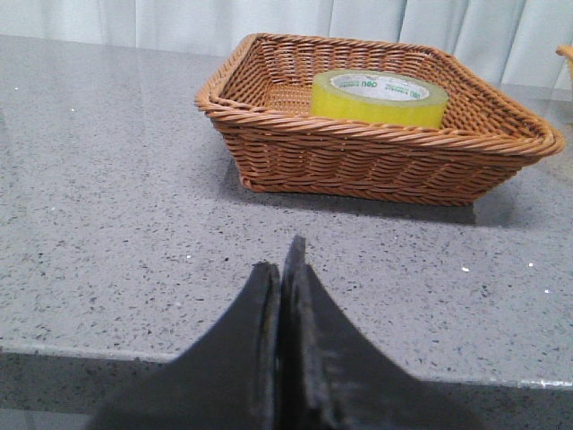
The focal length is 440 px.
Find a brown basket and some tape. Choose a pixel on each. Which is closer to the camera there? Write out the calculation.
Brown basket: pixel (285, 150), depth ≈ 28.0 cm
Tape: pixel (397, 103), depth ≈ 32.0 cm
Compare the depths: 28.0 < 32.0
Closer: brown basket
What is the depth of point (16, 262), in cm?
22.7
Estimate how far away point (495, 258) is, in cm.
27.0
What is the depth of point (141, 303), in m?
0.21
